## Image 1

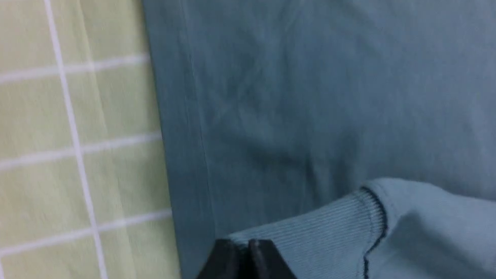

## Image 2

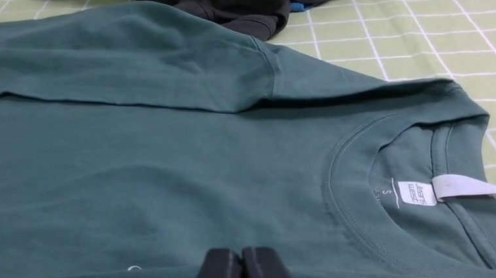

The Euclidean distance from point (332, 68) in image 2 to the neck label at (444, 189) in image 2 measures 16.0 centimetres.
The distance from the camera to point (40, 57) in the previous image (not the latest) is 23.3 centimetres.
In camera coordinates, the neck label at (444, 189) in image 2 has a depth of 35.8 centimetres.
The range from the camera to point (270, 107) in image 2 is 45.2 centimetres.
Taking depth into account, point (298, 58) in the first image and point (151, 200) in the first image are 11.4 centimetres apart.
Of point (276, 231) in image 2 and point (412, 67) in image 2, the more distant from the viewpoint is point (412, 67) in image 2.
